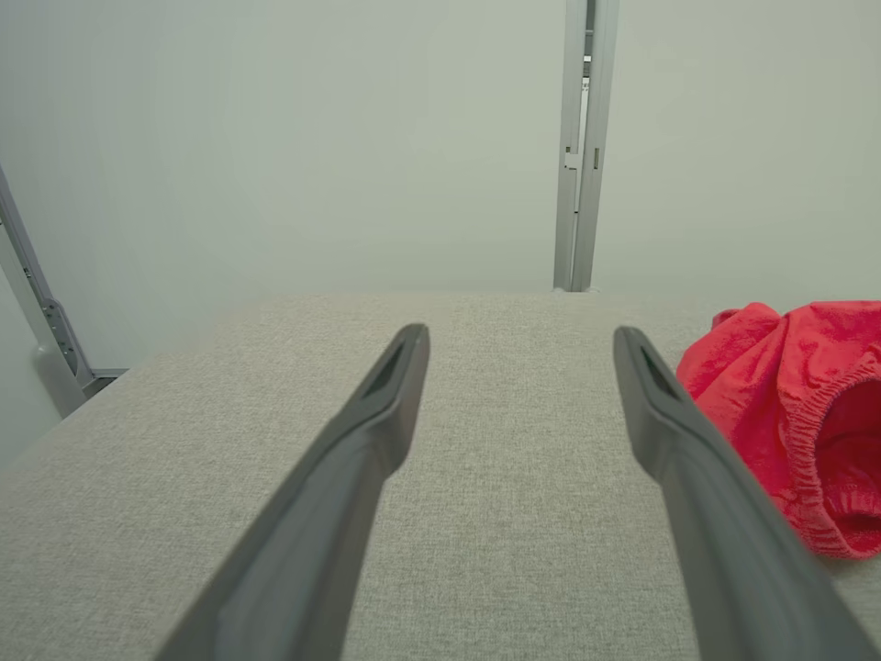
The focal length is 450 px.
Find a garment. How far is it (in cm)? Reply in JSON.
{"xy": [840, 386], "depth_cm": 21.6}
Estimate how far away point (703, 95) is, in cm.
74.1
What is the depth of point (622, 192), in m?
0.81
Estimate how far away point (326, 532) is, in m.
0.06
